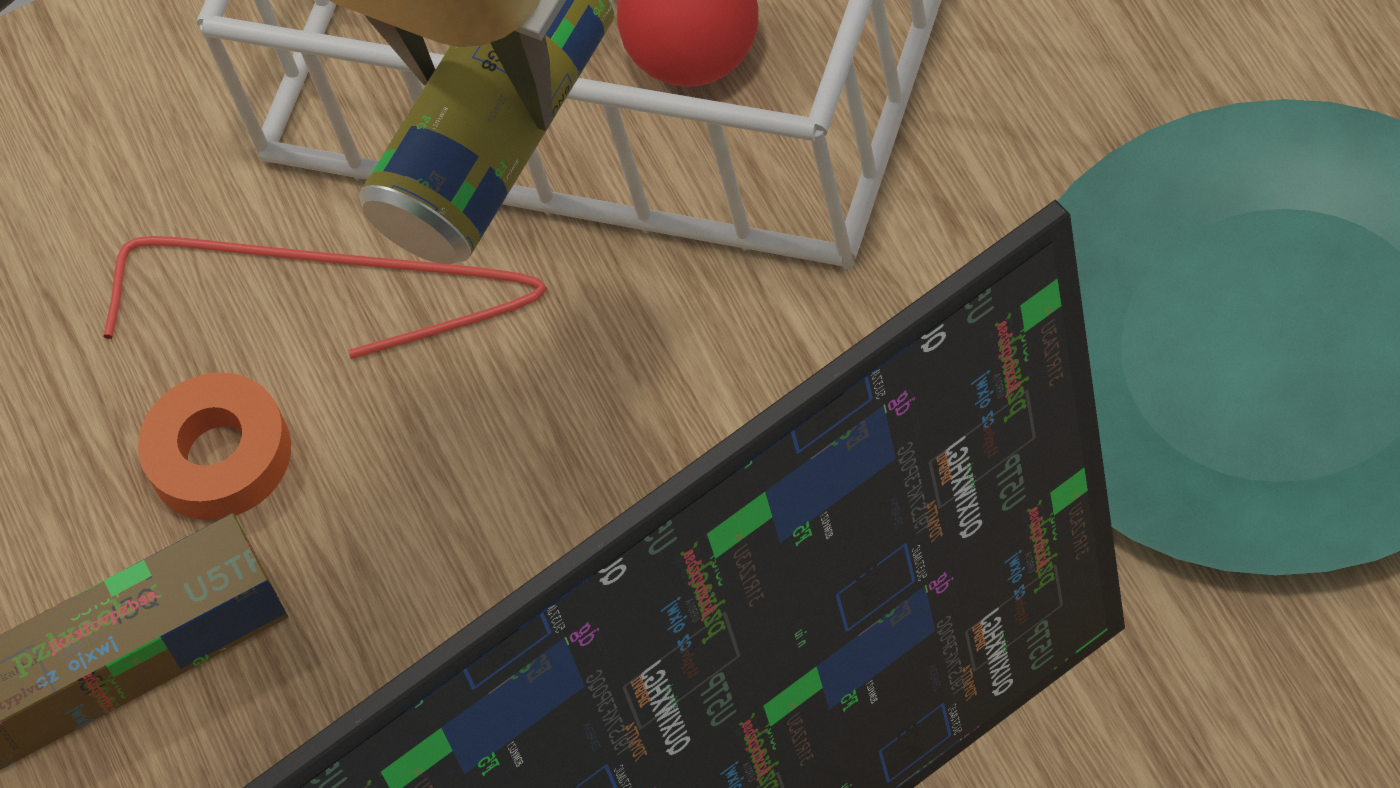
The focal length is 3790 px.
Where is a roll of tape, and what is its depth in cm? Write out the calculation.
Position in the image: (199, 416)
Edges: (149, 478), (280, 413)
Size in the image = √((280 - 149)² + (478 - 413)²) = 146 px
Actual size ≈ 6.9 cm
Distance = focal length · actual size / size in the image = 3790 · 6.9 / 146 = 179.1 cm
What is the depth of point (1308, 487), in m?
1.722
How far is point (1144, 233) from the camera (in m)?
1.800
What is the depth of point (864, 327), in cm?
180.8
